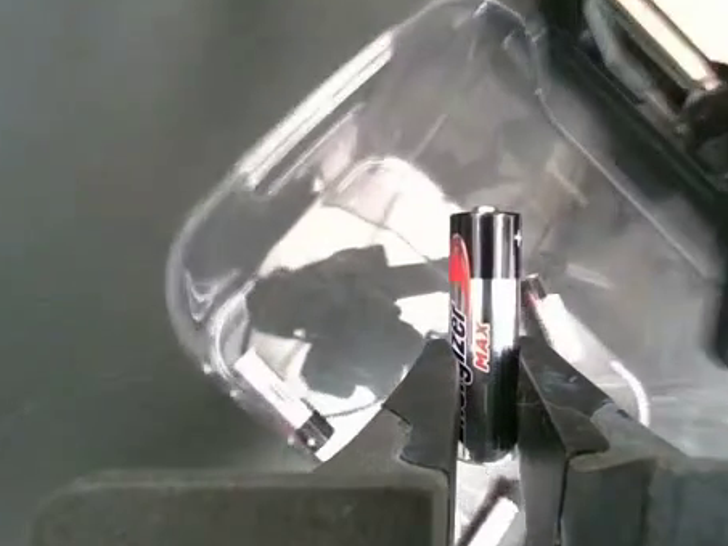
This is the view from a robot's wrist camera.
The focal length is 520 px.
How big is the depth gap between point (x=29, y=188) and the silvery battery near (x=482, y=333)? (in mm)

131

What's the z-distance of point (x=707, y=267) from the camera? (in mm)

328

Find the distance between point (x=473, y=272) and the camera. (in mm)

103

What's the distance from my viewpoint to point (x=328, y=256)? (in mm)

262

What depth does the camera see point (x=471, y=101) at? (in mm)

309

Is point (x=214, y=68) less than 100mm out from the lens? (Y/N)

N

